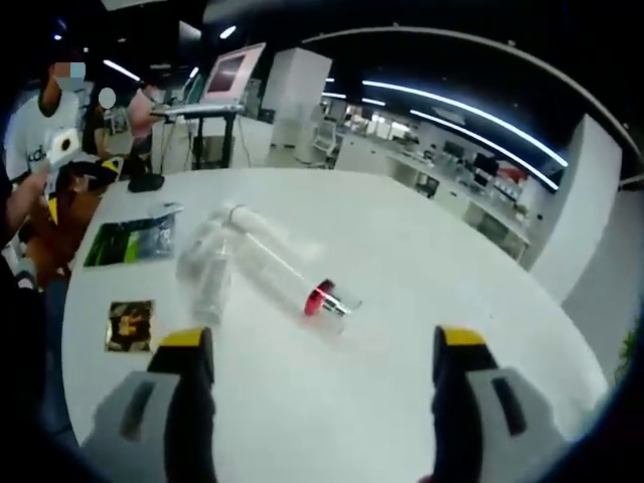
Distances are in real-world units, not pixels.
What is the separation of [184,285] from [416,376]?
28.2 cm

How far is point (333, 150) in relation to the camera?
3.14m

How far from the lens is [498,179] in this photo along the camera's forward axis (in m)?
3.22

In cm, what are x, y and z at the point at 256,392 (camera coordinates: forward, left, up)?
(13.7, 5.5, -13.0)

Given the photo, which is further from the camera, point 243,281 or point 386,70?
point 386,70

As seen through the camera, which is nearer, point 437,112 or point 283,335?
point 283,335

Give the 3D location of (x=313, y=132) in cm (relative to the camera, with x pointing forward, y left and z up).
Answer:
(325.0, 13.0, 179.7)

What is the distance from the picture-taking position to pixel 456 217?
79.2 cm

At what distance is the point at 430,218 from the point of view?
63.9cm

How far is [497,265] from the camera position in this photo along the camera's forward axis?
1.649 feet

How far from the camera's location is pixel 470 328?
254 mm

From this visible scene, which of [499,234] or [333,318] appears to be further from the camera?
[499,234]

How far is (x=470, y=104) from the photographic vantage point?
267.6 cm

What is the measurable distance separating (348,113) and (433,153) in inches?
84.54

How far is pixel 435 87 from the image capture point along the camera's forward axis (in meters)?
2.90

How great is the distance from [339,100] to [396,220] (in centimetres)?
497.2

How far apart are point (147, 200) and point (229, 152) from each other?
0.56m

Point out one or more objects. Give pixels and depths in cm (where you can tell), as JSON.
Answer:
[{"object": "table", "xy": [423, 272], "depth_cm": 35.9}, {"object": "gold packet", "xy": [131, 324]}, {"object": "frosted bottle", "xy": [204, 270], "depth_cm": 20.5}, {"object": "booklet", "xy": [131, 242]}]
